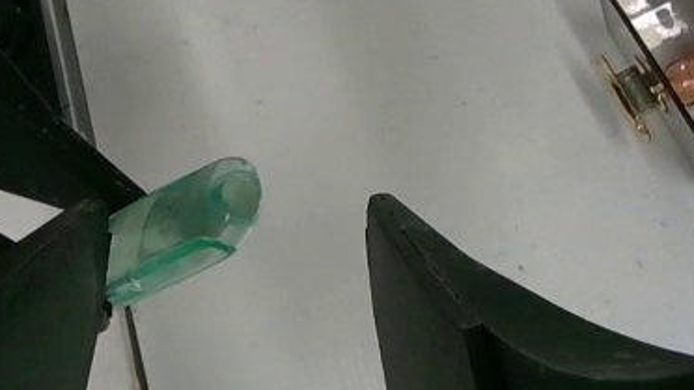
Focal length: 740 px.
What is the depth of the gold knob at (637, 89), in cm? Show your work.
Physical size ≈ 1.8 cm
Opposite edges: (617, 102), (657, 78)
Apparent size = √((657 - 617)² + (102 - 78)²) = 47 px
Depth = focal length · physical size / apparent size = 740 · 1.8 / 47 = 28.3 cm
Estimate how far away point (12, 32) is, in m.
0.50
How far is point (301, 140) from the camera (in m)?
0.40
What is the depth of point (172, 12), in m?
0.46
